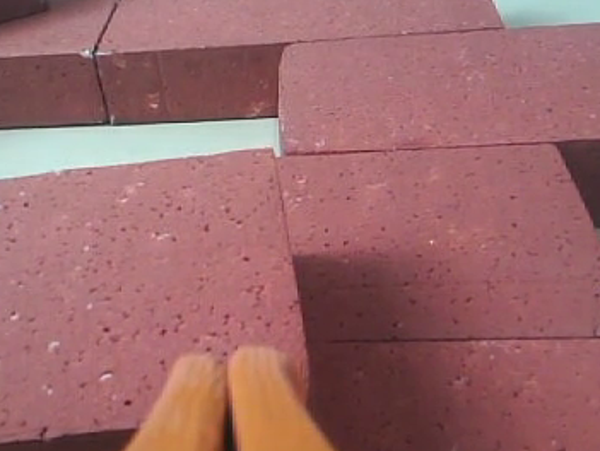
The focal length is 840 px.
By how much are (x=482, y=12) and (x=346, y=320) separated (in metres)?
0.27

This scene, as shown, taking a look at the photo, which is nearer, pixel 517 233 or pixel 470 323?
pixel 470 323

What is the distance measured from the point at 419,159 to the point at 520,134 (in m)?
0.05

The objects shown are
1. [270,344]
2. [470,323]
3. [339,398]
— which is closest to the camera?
[270,344]

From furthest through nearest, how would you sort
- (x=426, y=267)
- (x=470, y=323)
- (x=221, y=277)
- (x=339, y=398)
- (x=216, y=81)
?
(x=216, y=81) > (x=426, y=267) > (x=470, y=323) > (x=339, y=398) > (x=221, y=277)

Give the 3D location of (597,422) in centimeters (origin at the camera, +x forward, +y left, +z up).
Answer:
(26.7, -8.9, -5.9)

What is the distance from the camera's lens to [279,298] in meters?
0.24

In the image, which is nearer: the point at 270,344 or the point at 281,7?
the point at 270,344

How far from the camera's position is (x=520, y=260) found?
1.069ft

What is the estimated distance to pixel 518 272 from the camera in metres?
0.32

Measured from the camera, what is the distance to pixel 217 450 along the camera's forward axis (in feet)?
0.30

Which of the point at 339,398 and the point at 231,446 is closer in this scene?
the point at 231,446

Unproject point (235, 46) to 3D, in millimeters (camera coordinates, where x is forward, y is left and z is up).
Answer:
(489, 38, 105)

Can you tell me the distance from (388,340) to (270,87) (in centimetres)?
24.7

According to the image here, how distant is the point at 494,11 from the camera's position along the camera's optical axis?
500mm

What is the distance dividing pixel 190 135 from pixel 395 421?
0.912 ft

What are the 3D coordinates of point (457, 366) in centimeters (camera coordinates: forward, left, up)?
(28.6, -5.2, -4.6)

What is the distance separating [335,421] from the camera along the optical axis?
270mm

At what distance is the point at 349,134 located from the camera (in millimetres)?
403

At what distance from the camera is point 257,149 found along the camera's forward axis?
301 millimetres

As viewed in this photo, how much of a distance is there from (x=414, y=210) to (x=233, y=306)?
136 millimetres

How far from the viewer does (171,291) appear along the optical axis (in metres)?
0.24

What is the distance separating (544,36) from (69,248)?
1.025 ft
